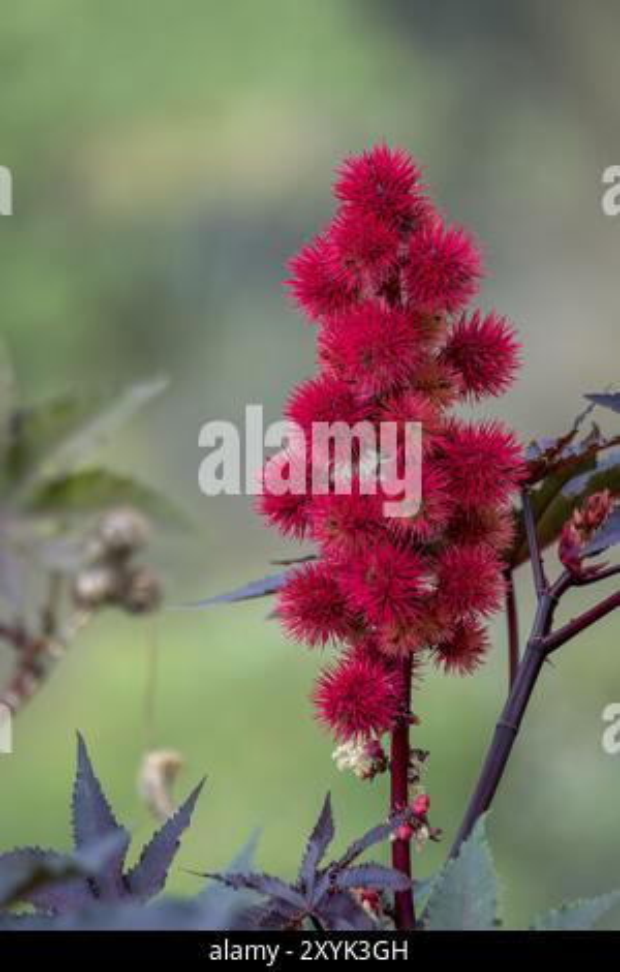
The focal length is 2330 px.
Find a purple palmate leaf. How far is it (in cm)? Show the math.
Position in the image: (98, 824)
Edges: (79, 735), (116, 896)
Span in the image = sqrt((116 - 79)^2 + (896 - 735)^2) = 165 px
Actual span ≈ 5.3 cm
Depth = focal length * actual span / span in the image = 2330 * 5.3 / 165 = 74.8 cm
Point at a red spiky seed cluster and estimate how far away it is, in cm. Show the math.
Position in the image: (401, 381)
Edges: (385, 729), (397, 149)
Span in the image = sqrt((397 - 385)^2 + (729 - 149)^2) = 580 px
Actual span ≈ 18.6 cm
Depth = focal length * actual span / span in the image = 2330 * 18.6 / 580 = 74.7 cm
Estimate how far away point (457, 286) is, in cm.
75.1
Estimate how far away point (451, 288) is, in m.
0.75
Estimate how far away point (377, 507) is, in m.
0.73
